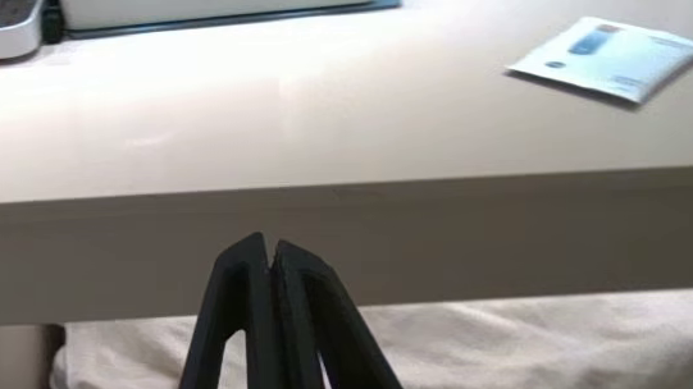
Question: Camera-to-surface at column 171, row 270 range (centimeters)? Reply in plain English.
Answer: Around 53.4 cm.

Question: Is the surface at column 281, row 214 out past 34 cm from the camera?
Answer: Yes

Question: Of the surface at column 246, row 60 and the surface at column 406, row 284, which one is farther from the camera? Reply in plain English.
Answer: The surface at column 246, row 60 is the farther one.

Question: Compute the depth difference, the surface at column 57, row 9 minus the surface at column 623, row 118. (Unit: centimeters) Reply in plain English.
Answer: It's 11.1 cm deeper.

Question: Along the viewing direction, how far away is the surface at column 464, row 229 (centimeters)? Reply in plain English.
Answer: Roughly 55.2 cm.

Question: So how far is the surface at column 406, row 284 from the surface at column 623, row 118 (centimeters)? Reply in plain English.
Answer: Roughly 18.1 cm in a straight line.

